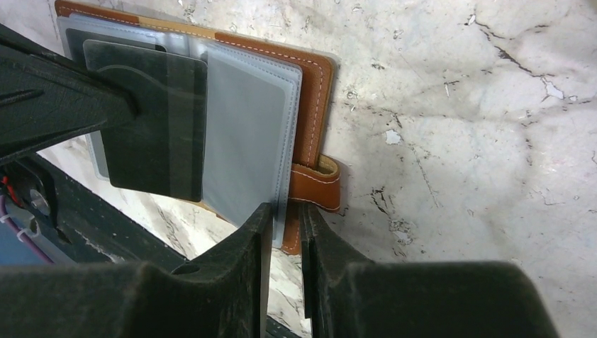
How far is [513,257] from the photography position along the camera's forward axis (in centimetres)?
11.4

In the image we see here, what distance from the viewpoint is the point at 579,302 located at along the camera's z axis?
0.110 meters

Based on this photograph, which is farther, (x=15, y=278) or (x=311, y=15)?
(x=311, y=15)

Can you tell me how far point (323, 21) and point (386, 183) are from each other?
0.224 feet

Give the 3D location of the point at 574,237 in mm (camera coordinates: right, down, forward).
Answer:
(94, 23, 102)

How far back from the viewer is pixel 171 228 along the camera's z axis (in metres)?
0.223

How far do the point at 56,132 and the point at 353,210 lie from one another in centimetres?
14.3

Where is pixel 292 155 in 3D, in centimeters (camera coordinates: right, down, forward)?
(-0.3, -0.6, 13.1)

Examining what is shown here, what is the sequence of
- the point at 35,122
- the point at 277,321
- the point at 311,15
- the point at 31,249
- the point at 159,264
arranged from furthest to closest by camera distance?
the point at 31,249 → the point at 159,264 → the point at 277,321 → the point at 35,122 → the point at 311,15

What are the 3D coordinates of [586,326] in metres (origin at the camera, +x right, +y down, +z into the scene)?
(0.107, 0.058, 0.112)

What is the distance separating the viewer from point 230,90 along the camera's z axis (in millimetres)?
137

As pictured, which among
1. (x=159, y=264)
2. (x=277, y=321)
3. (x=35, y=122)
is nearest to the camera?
(x=35, y=122)

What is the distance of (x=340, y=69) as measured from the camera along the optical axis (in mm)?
119

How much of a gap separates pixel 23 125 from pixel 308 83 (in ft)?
0.421

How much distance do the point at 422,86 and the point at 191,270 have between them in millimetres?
94

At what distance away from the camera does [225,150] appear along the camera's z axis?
0.153m

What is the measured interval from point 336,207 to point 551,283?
0.278 ft

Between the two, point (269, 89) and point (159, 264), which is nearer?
point (269, 89)

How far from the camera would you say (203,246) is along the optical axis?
0.699ft

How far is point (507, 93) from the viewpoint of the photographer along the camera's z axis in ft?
0.315

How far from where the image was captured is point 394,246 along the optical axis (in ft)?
0.452

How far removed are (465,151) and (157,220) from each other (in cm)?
20.9

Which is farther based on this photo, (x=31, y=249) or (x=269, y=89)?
(x=31, y=249)
